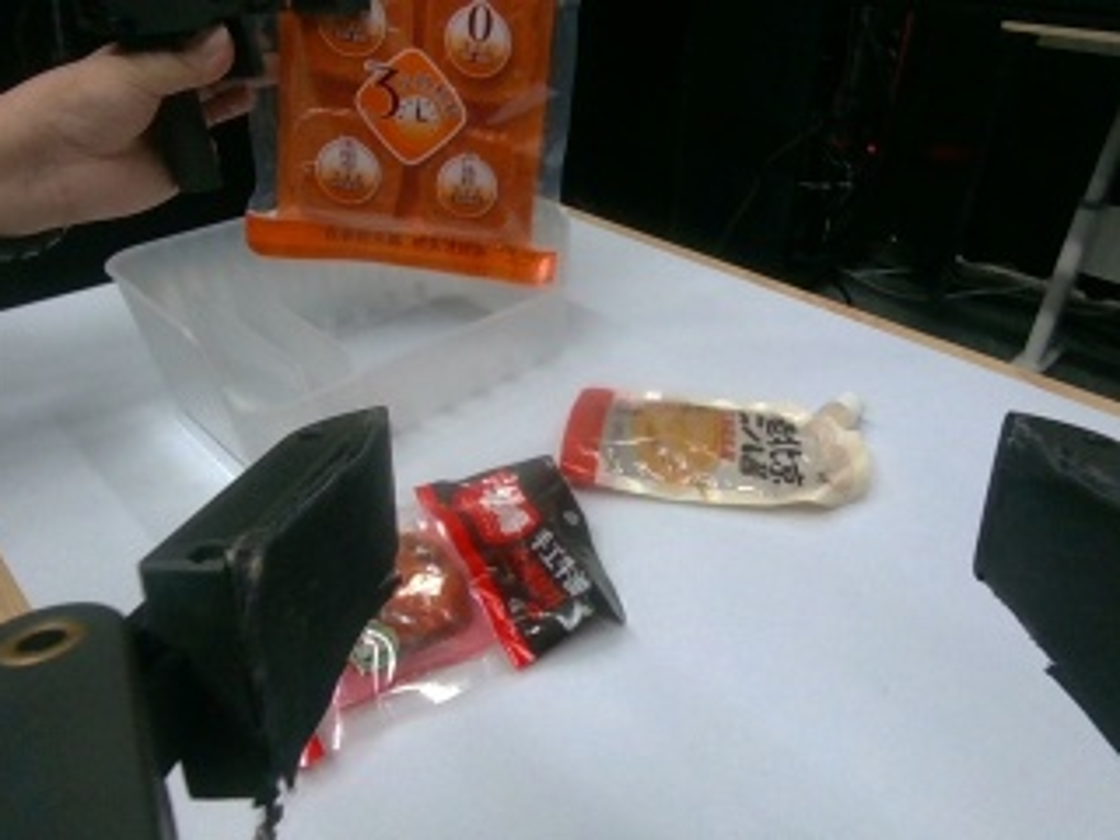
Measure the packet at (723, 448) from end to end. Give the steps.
Physical size ≈ 16.1 cm
Edges: (565, 444), (866, 453)
Size in the image = √((866 - 565)² + (453 - 444)²) = 301 px
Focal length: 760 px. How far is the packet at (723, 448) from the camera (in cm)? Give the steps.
Distance = focal length · physical size / size in the image = 760 · 16.1 / 301 = 40.7 cm
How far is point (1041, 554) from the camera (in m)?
0.08
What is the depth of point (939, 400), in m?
0.47
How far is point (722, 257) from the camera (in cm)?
180.2
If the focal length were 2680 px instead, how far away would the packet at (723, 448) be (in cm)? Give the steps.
Distance = focal length · physical size / size in the image = 2680 · 16.1 / 301 = 143.3 cm
